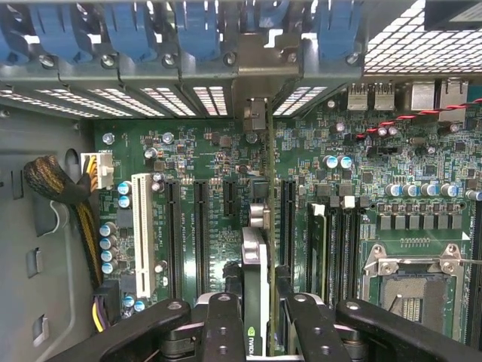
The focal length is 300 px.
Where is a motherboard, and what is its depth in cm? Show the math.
Location: (377, 194)
Endpoints: (99, 202), (474, 225)
Size in pixels = √((474 − 99)² + (225 − 202)²) = 376 px
Actual size ≈ 27.4 cm
Depth = focal length × actual size / size in pixels = 300 × 27.4 / 376 = 21.9 cm
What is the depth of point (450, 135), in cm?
21.0
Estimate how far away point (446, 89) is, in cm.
17.9
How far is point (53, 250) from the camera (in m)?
0.173
